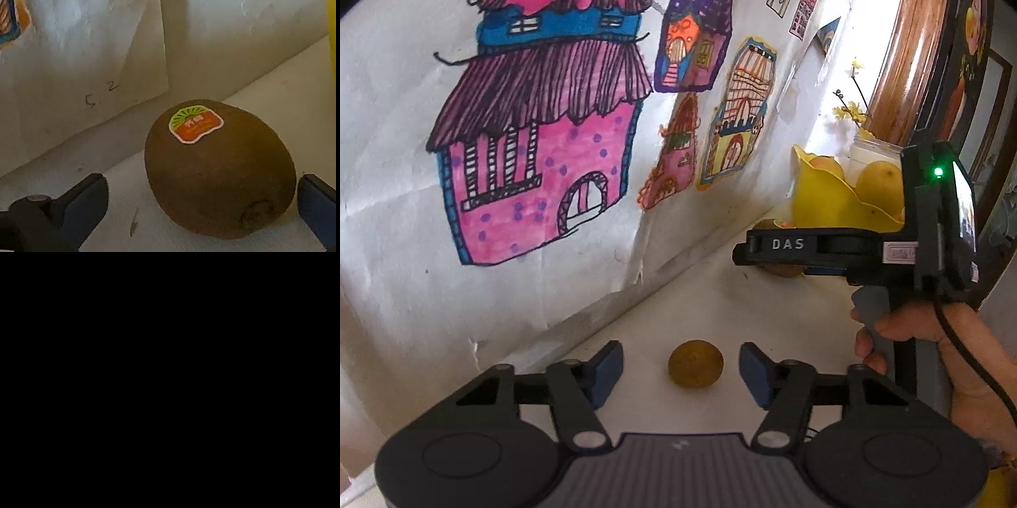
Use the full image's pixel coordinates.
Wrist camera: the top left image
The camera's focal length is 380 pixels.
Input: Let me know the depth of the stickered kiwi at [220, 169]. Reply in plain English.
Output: The stickered kiwi at [220, 169] lies at roughly 12.9 cm from the camera.
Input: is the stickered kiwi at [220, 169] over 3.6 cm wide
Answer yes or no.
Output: yes
